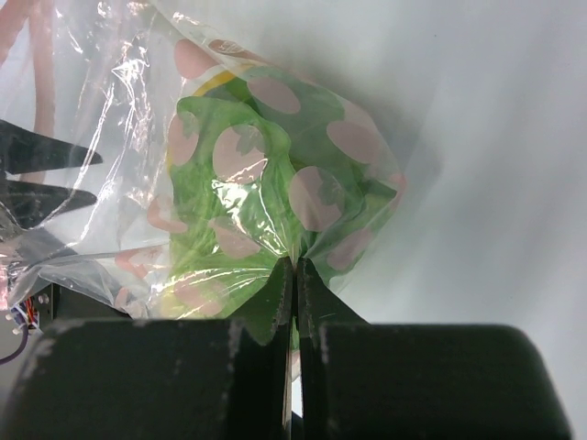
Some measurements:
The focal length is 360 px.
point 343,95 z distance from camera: 240 mm
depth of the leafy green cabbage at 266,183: 160 mm
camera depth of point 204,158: 180 mm
